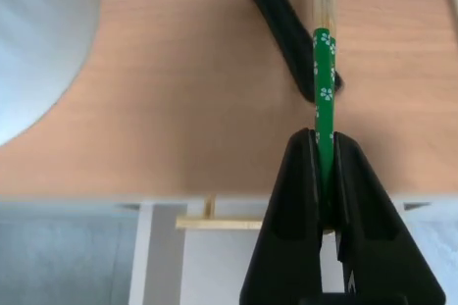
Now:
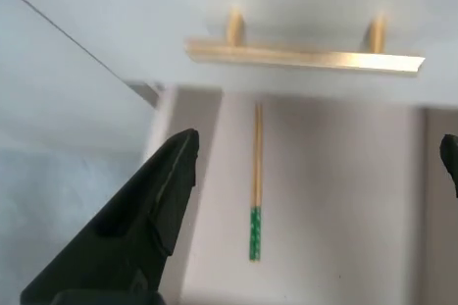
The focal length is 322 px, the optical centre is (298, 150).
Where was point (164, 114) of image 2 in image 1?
[151, 226]
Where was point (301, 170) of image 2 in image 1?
hidden
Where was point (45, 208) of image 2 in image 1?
[17, 278]
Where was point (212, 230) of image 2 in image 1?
[199, 302]
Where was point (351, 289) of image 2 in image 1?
out of view
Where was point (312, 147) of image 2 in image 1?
hidden
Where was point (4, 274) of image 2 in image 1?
out of view
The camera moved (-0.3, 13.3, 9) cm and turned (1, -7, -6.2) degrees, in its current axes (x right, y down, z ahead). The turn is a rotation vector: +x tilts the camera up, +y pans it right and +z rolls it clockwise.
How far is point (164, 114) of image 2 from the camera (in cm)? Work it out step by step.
Same point in image 1: (151, 226)
Lens distortion: small
Corrected for the turn = (151, 226) rotated by (-1, 7, 6.2) degrees = (189, 215)
Shift in y = 215 - 114 = 101 px
Pixels from centre = 215 - 150 = 65 px
Depth = (focal length * move down - pixels from centre * move ahead) / shift = (322 * 13.3 - 65 * 9) / 101 = (4282.6 - 585) / 101 = 3697.6 / 101 = 36.6 cm
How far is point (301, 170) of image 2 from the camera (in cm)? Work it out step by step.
Same point in image 1: hidden, so can't triangulate
Estimated depth: about 48.2 cm
